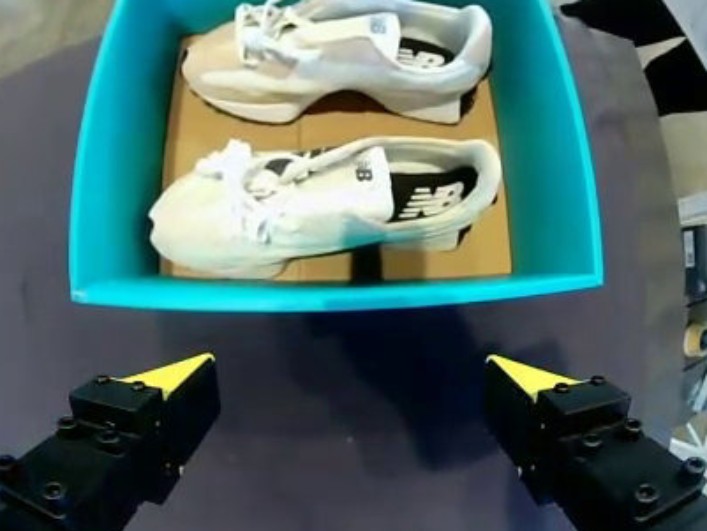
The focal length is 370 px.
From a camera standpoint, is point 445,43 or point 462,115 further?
point 462,115

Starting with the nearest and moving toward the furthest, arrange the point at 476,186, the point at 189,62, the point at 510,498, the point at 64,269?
the point at 476,186 → the point at 189,62 → the point at 64,269 → the point at 510,498

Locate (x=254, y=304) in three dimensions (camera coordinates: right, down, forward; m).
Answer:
(-0.056, 0.023, 0.207)

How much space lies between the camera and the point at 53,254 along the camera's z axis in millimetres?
328

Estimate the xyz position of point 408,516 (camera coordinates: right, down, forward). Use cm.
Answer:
(6.1, 28.6, 34.9)

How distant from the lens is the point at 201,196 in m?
0.272

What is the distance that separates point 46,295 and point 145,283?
0.198 metres

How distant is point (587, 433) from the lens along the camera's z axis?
0.226 ft

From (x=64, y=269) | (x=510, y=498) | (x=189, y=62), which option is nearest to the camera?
(x=189, y=62)

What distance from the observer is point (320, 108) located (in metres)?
0.349

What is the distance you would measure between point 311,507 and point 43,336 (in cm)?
36.6

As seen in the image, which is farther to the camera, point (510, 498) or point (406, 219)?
point (510, 498)

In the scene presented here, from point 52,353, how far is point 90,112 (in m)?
0.302

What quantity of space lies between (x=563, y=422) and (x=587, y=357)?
379 millimetres

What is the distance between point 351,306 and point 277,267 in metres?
0.127

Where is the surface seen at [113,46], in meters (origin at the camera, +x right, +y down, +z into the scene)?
(-0.192, -0.167, 0.211)

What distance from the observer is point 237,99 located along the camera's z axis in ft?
1.002

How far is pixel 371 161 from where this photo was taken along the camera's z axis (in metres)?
0.245

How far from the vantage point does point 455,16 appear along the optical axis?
26.2 centimetres

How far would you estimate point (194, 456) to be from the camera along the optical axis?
33.5cm

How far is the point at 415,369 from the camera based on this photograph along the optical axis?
35.3cm

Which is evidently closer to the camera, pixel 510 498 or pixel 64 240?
pixel 64 240

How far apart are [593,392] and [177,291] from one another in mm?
244
